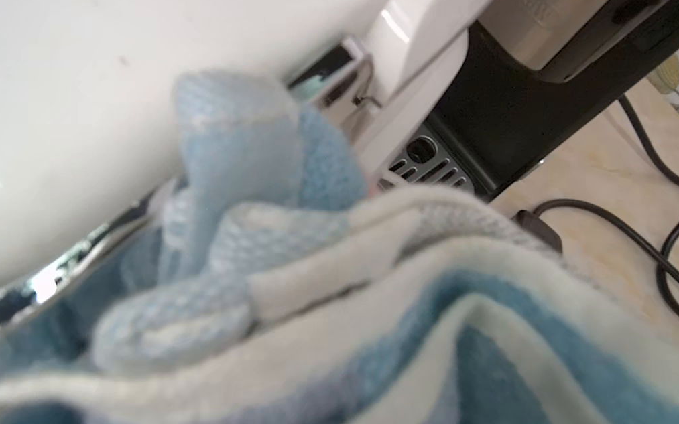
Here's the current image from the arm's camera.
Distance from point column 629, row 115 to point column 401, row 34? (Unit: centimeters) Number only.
50.2
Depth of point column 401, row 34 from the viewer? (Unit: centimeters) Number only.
9.7
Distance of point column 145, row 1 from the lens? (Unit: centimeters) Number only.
7.1
